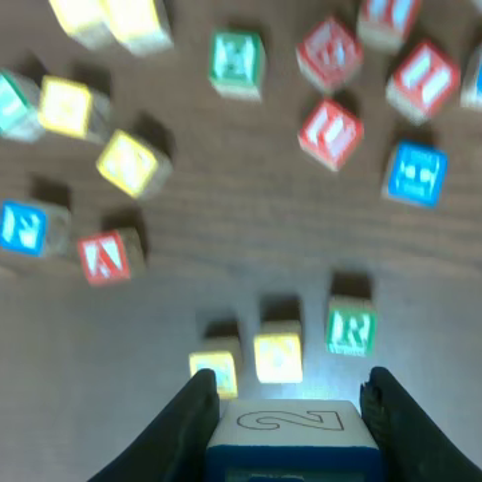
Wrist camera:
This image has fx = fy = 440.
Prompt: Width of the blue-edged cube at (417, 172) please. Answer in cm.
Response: 3.4

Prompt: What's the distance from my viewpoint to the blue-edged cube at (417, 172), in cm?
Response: 26.4

